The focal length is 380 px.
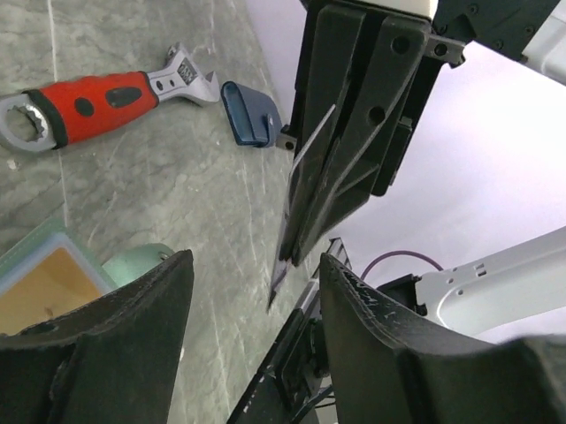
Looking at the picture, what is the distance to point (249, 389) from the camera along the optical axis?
0.337 m

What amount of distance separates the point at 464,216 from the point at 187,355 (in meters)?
0.530

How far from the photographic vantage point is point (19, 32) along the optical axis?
0.718 feet

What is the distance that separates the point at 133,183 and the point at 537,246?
0.351 metres

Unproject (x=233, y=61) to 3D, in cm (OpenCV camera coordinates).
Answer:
(-6.4, -19.8, 49.9)

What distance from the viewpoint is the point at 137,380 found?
8.7cm

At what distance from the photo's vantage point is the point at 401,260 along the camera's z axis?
0.703m

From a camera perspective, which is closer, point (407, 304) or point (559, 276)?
point (559, 276)

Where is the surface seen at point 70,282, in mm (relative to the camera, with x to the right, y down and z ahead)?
(-107, 35, 188)

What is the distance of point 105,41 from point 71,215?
0.483ft

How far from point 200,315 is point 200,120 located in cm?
19.2

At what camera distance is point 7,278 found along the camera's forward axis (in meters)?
0.165

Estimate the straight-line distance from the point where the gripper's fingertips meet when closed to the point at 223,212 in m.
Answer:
0.229

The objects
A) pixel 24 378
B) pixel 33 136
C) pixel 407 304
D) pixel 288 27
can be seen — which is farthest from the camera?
pixel 288 27

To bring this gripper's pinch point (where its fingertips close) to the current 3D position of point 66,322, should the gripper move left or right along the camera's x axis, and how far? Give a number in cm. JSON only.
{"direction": "left", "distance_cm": 3.5}

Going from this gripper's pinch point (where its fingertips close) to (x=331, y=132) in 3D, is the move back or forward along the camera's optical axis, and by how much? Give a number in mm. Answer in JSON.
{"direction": "forward", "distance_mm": 39}

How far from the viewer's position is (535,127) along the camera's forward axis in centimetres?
57.0

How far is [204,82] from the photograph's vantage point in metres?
0.375

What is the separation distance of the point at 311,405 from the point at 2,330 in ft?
1.091

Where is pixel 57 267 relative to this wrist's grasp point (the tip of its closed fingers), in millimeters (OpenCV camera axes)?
(-101, 9, 35)

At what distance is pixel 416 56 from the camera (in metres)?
0.173

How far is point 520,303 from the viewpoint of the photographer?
1.131ft

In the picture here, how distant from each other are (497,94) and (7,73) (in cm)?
60.6

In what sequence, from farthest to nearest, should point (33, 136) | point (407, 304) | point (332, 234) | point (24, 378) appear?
1. point (332, 234)
2. point (407, 304)
3. point (33, 136)
4. point (24, 378)

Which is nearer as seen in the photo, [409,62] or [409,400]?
[409,400]

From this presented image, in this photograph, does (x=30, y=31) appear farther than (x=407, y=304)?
No

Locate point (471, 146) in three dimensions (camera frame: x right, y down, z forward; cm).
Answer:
(29.6, -10.3, 60.5)
